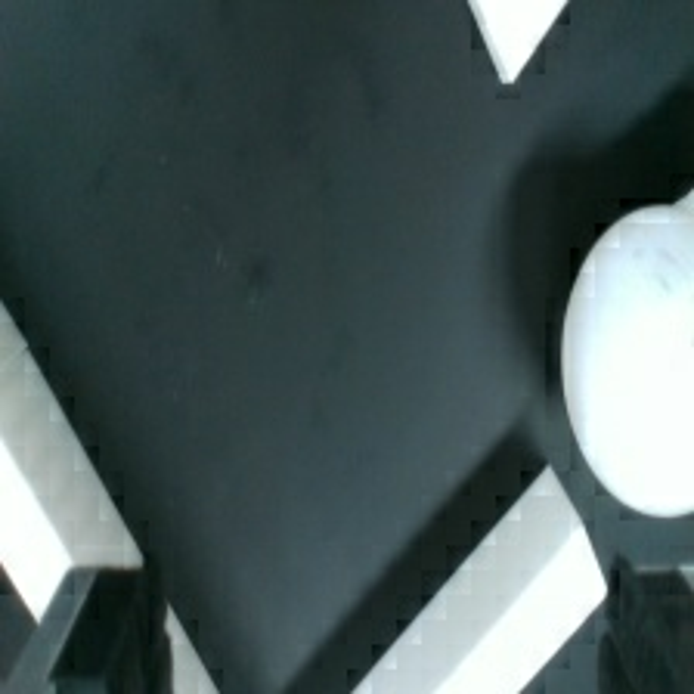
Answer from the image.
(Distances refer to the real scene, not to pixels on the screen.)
| the spot at <546, 289> / the spot at <391, 537> distance | 8.7 centimeters |
| the spot at <215, 379> / the spot at <345, 571> distance | 7.3 centimeters |
| the spot at <41, 664> / the spot at <642, 271> distance | 15.6 centimeters |
| estimated depth of the spot at <345, 571> | 21.4 centimeters |
| measured depth of the spot at <546, 289> | 19.7 centimeters |
| farther from camera (the spot at <41, 664> vs the spot at <215, 379>) | the spot at <215, 379> |
| the spot at <391, 537> depth from viewpoint | 21.3 centimeters |
